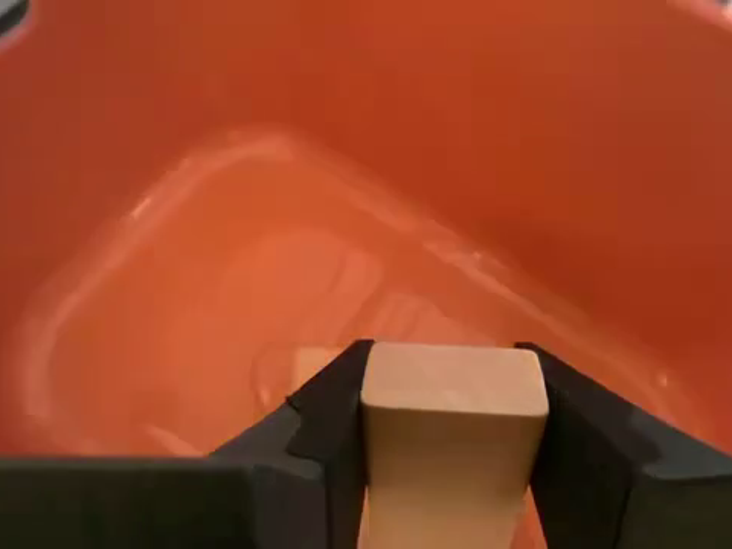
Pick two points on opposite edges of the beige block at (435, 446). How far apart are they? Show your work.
Physical span ~ 2.8 cm
Opposite edges: (366, 446), (537, 446)
Span in the image = 537 - 366 = 171 px
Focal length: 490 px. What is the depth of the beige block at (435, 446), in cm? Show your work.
Depth = focal length * physical span / span in the image = 490 * 2.8 / 171 = 8.0 cm
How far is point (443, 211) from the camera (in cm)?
19.9
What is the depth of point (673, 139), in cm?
12.5
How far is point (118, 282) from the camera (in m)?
0.192
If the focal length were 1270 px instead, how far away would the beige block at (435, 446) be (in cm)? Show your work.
Depth = focal length * physical span / span in the image = 1270 * 2.8 / 171 = 20.8 cm
